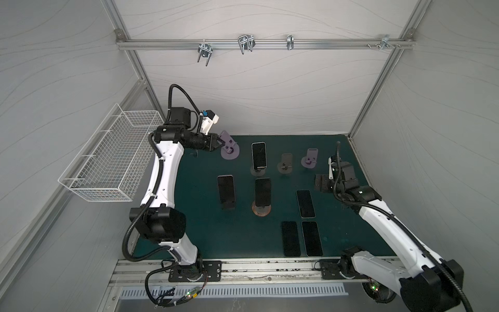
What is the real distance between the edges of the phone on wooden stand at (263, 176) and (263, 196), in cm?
9.2
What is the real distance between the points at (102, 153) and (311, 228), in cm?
88.5
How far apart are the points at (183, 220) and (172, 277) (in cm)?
39.6
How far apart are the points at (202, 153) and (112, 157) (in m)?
0.349
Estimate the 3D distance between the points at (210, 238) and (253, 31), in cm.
91.0
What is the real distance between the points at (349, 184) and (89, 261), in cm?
90.2
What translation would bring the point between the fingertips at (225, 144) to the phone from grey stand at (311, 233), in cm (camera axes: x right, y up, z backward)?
36.7, -39.1, -7.9
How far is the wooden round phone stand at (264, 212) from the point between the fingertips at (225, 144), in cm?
38.4
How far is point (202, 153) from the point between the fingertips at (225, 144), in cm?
11.2
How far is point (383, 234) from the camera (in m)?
0.494
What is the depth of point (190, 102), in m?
0.706
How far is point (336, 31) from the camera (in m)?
0.816
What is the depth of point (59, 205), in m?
0.521
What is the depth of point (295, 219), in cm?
90.6
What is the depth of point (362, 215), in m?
0.544
